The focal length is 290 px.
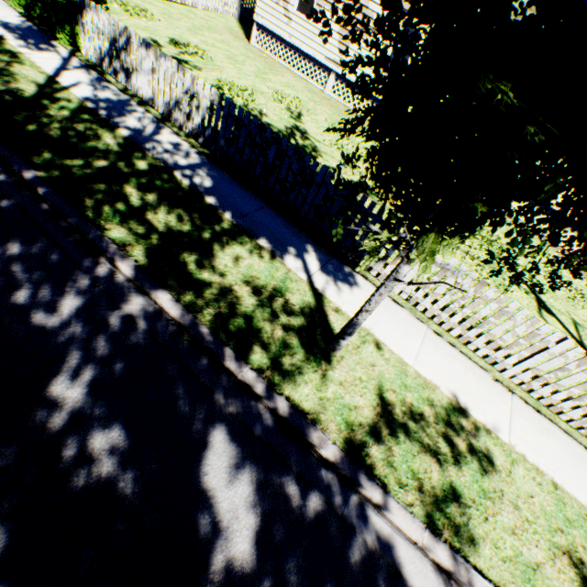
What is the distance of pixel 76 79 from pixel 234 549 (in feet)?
30.5

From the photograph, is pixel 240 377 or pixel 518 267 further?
pixel 518 267

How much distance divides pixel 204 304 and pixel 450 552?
4.05m

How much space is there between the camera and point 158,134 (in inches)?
253

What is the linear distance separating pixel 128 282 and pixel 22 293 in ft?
3.57

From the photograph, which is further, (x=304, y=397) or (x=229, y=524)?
(x=304, y=397)

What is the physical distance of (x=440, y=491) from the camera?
359 cm

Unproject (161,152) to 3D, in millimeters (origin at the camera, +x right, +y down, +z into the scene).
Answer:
(-2703, -2891, 6027)

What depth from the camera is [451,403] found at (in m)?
4.55

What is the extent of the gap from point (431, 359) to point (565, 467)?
249cm

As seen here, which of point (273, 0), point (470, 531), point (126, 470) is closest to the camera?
point (126, 470)

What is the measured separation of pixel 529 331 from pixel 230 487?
518 centimetres

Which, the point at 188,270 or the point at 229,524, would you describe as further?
the point at 188,270

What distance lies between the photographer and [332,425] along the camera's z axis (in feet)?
11.9

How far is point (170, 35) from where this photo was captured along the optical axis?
11.5m

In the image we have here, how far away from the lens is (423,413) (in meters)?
4.23

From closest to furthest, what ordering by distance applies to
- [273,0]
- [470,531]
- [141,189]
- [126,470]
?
[126,470]
[470,531]
[141,189]
[273,0]

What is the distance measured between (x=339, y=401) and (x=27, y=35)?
35.9 feet

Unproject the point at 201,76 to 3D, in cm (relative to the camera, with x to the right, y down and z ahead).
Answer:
(-310, -729, 986)

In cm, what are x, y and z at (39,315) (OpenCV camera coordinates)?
(-286, 25, 331)

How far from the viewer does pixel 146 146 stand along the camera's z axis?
235 inches

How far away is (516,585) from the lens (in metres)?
3.22

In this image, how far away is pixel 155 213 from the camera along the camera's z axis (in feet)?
15.9
